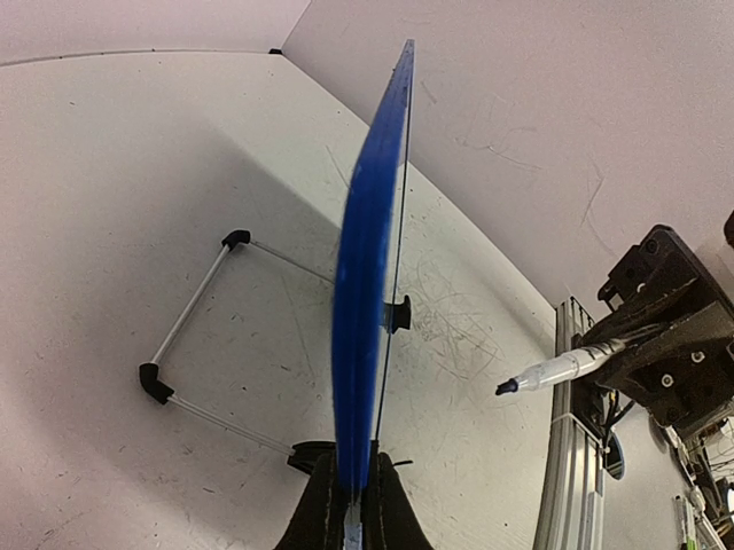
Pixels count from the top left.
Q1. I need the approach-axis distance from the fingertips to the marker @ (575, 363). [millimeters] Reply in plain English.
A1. The approach-axis offset between the TCP and the marker @ (575, 363) is 27 mm.

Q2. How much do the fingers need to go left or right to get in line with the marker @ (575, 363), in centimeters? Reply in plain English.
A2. In the left-right direction, the marker @ (575, 363) is displaced from the claw by 7 cm right.

